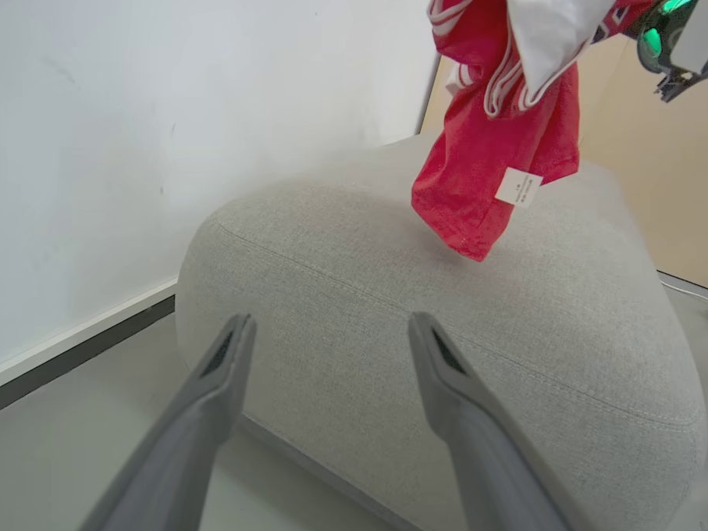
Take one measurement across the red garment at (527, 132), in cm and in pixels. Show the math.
Real size ≈ 10.1 cm
Edges: (444, 124), (577, 137)
Size in pixels = √((577 − 444)² + (137 − 124)²) = 134 px
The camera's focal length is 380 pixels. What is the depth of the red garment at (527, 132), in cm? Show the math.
Depth = focal length × real size / size in pixels = 380 × 10.1 / 134 = 28.6 cm
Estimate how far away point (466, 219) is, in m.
0.33
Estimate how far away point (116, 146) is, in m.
0.54
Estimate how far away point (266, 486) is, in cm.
51.9
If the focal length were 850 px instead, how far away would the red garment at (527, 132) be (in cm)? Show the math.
Depth = focal length × real size / size in pixels = 850 × 10.1 / 134 = 64.1 cm
